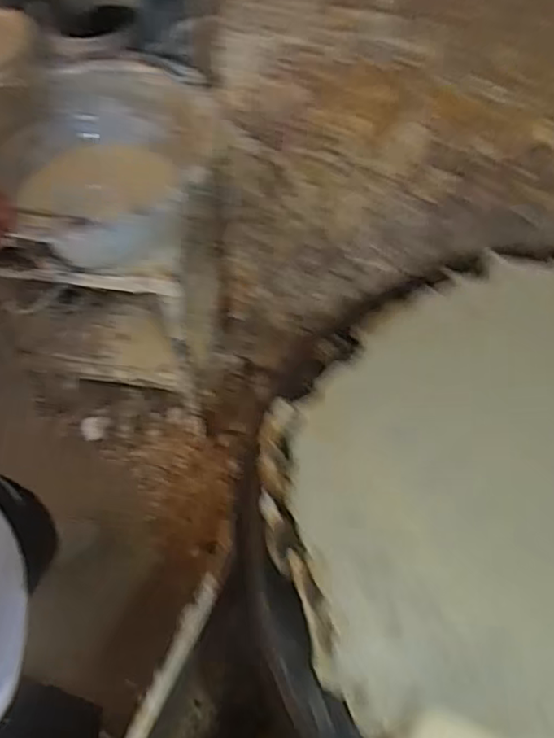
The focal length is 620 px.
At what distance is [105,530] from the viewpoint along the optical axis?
1207 mm

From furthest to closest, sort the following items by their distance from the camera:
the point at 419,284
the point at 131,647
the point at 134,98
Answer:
the point at 131,647, the point at 134,98, the point at 419,284

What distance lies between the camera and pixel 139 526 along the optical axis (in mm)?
1218

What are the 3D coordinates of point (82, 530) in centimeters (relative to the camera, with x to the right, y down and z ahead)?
(-39.5, 32.5, 119.9)

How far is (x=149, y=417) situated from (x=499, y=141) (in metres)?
0.83

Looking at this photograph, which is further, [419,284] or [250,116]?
[250,116]

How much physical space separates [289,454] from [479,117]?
465 mm

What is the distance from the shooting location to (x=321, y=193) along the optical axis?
897 mm

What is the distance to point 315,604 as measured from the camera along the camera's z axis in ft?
1.66

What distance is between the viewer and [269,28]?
69.2 centimetres

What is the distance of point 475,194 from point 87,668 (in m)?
1.00

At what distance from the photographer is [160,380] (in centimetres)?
112.2

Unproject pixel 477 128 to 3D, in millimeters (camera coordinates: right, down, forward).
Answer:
(229, -280, 765)

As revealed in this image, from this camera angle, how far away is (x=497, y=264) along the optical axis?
2.157 feet

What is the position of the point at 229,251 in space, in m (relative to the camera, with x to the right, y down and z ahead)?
(-0.087, -0.196, 1.051)

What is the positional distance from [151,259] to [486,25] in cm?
49.6

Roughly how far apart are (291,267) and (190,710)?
2.616ft

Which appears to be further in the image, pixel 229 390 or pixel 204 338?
pixel 229 390

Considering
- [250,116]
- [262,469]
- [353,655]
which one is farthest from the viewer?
[250,116]

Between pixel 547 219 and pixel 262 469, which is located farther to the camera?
pixel 547 219

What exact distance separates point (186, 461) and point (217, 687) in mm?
428

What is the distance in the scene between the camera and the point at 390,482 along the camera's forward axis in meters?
0.57

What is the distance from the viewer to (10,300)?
43.18 inches
